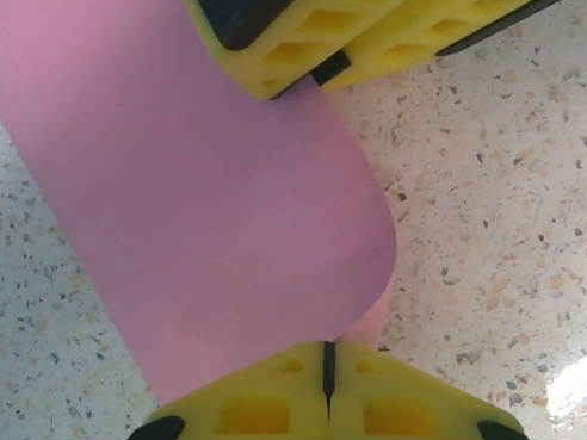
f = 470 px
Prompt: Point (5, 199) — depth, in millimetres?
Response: 163 mm

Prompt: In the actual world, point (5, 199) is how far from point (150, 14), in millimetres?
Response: 81 mm

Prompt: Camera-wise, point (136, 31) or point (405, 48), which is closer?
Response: point (405, 48)

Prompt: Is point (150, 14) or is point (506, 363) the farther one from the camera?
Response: point (150, 14)

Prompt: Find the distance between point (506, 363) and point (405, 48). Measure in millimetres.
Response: 81 mm

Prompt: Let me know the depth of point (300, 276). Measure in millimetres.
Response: 128 mm

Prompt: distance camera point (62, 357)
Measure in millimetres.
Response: 156 mm

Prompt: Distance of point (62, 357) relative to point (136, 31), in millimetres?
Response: 106 mm

